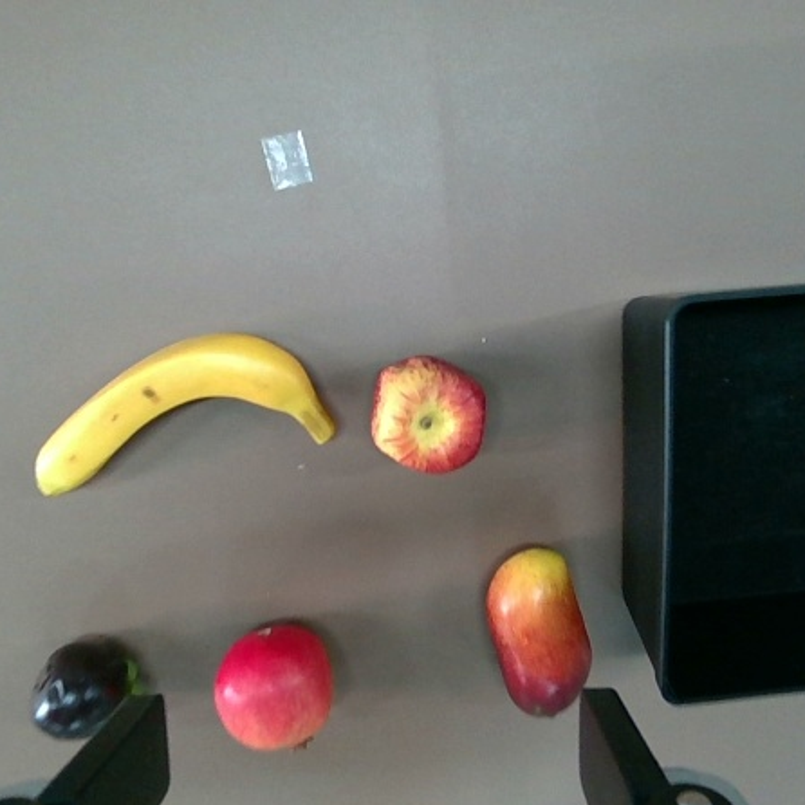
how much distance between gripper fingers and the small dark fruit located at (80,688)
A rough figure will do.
Something like 0.37 metres.
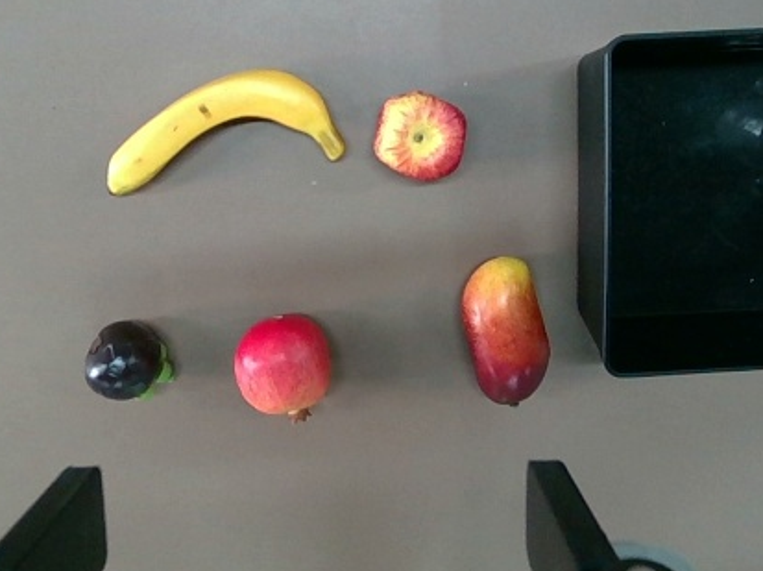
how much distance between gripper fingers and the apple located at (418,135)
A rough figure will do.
Something like 0.38 metres.
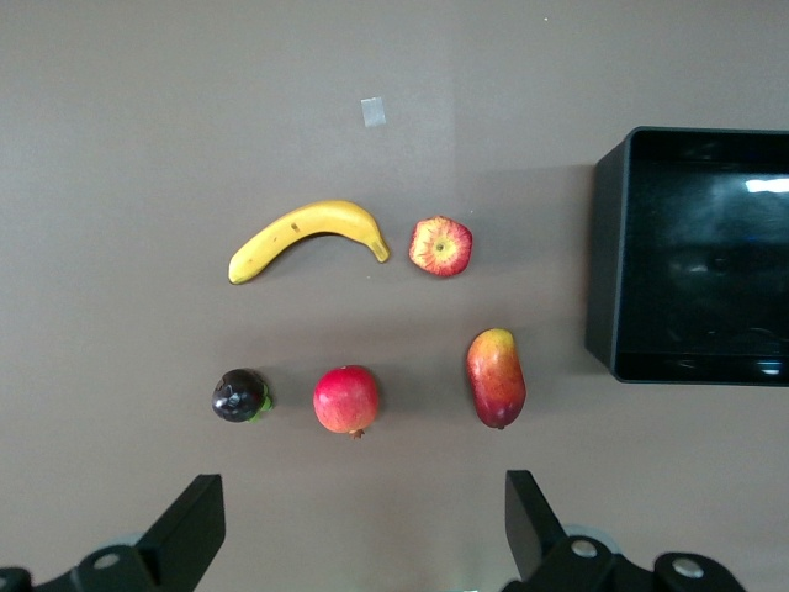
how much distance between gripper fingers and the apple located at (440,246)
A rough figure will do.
Something like 0.37 metres.
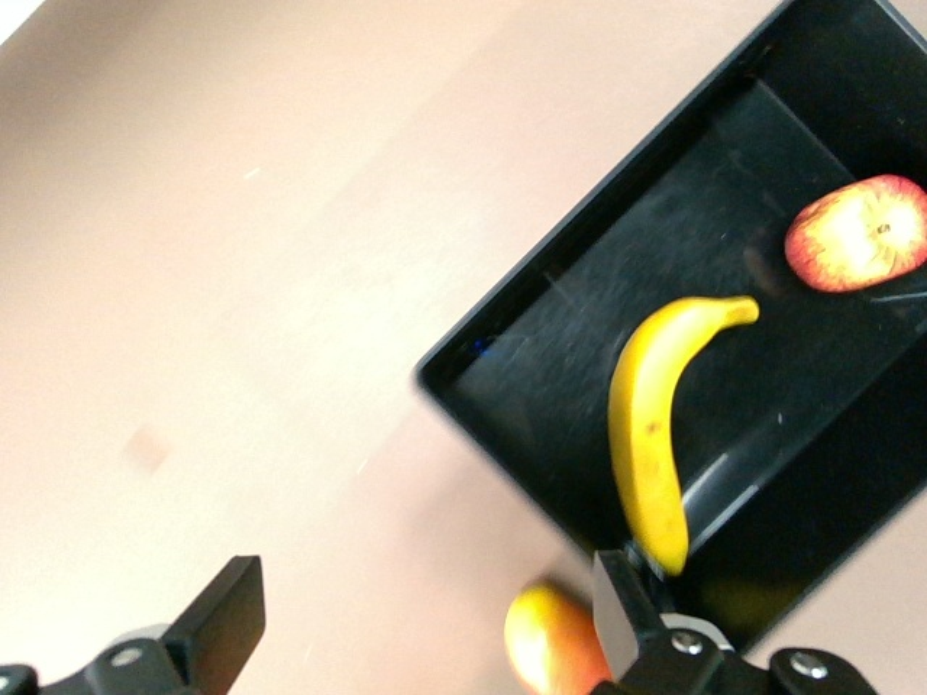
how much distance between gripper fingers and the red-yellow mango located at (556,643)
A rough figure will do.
Something like 0.24 metres.
